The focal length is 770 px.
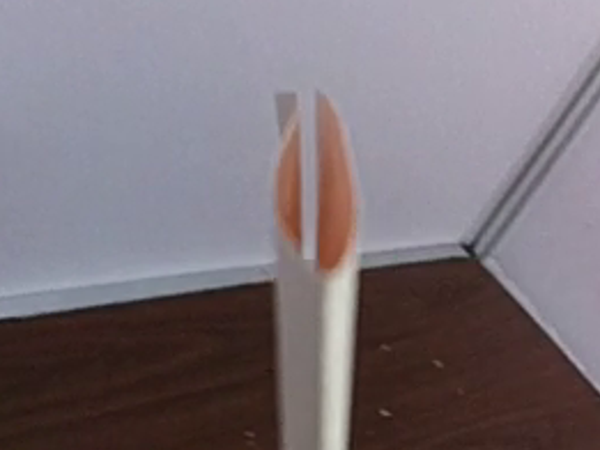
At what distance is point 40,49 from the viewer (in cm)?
44.1

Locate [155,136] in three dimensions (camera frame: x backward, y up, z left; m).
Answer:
(-0.543, 0.064, 0.102)

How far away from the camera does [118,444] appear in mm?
479

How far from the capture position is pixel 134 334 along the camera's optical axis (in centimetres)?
57.1

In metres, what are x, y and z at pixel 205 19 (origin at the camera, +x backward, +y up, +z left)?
(-0.504, 0.138, 0.062)

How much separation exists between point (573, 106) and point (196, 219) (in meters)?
0.494

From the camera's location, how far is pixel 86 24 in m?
0.449

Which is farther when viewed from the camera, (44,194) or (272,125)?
(272,125)

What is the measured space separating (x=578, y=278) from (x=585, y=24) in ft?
1.006

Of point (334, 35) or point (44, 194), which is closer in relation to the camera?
point (44, 194)

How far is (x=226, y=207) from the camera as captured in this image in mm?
644

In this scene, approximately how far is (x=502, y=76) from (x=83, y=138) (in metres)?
0.444

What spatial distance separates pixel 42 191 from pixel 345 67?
0.846 feet

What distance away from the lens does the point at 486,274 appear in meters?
0.907

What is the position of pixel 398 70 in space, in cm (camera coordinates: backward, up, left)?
(-65.9, 13.5, -8.4)

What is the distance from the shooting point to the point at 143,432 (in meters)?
0.497

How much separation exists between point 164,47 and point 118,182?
0.110 m

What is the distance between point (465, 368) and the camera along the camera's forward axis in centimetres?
73.1

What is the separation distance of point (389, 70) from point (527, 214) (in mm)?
381

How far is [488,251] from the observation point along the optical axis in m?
0.980
